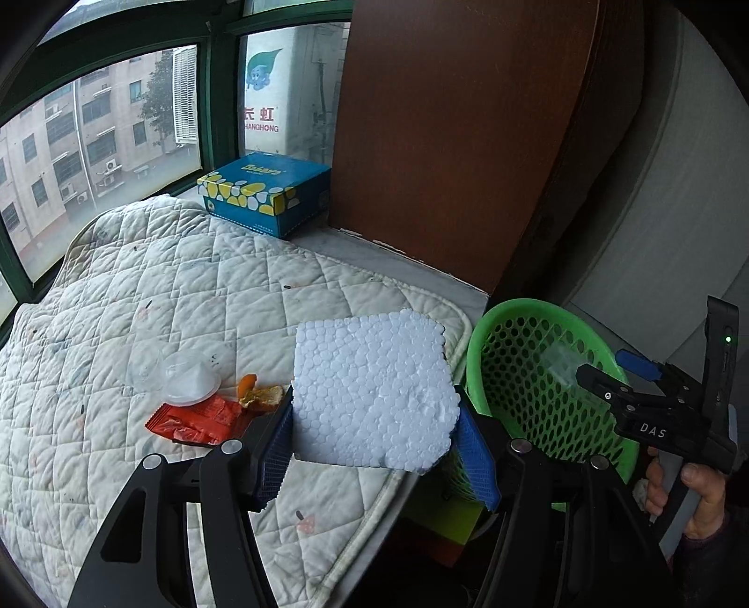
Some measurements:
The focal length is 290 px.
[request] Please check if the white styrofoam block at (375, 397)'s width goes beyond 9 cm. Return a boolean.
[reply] false
